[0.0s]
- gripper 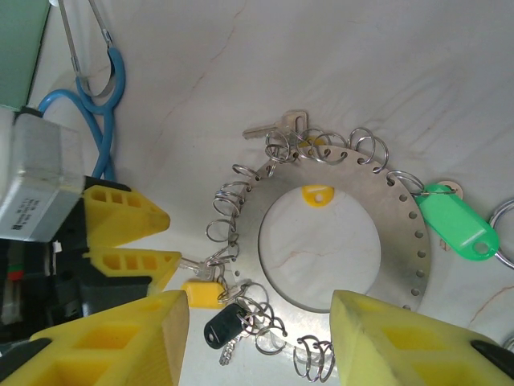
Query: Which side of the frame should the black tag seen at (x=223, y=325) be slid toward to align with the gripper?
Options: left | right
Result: right
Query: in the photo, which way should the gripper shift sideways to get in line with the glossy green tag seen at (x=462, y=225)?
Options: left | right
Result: right
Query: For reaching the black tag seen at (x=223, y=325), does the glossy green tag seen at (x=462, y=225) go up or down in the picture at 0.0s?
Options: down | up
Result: down
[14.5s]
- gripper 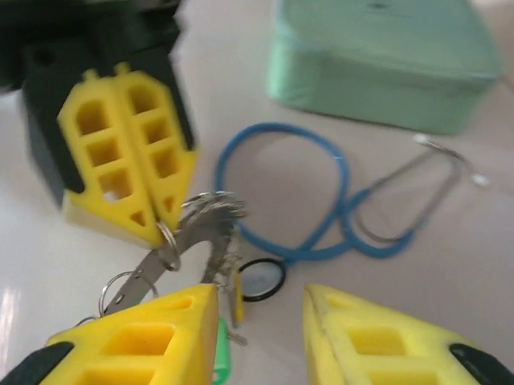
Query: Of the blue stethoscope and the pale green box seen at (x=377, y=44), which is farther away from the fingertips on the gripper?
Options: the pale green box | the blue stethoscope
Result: the pale green box
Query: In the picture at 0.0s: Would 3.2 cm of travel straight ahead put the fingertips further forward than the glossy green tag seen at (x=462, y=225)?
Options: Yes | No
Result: No
